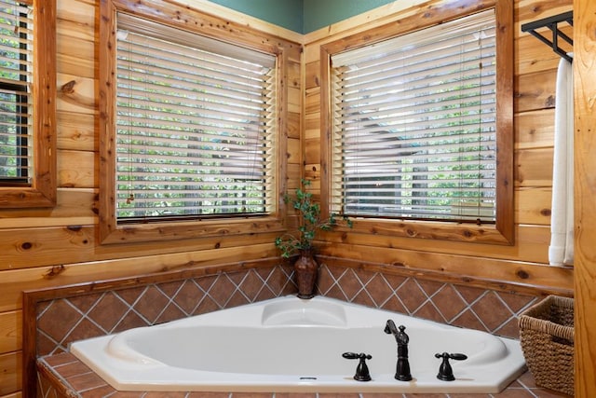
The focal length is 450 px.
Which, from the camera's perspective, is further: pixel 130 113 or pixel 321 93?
pixel 321 93

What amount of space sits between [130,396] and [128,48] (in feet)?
5.00

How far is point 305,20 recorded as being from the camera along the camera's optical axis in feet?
9.37

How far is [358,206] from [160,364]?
4.67ft

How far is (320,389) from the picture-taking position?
4.88 feet

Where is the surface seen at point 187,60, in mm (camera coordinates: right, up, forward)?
(-574, 722, 2332)

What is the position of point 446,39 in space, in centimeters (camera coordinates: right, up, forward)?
(73, 78, 221)

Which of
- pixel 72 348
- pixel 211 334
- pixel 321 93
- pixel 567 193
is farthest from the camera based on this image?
pixel 321 93

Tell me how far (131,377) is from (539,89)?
1.95 metres

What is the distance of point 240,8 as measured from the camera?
252cm

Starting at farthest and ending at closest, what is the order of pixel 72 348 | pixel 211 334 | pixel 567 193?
pixel 211 334
pixel 72 348
pixel 567 193

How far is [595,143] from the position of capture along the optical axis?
2.89 ft

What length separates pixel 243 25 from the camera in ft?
8.31

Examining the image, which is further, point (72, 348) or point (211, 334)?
point (211, 334)

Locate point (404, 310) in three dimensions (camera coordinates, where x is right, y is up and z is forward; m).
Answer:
(0.56, -0.59, 2.35)

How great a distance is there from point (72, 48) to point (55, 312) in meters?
1.12

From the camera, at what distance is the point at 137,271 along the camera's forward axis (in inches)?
84.4

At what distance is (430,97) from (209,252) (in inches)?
55.4

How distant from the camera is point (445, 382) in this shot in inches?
59.6

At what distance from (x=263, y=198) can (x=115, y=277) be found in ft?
3.15

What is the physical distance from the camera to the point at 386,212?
2.49 m

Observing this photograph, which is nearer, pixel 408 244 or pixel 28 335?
pixel 28 335

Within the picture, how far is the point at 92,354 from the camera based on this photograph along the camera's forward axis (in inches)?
70.0
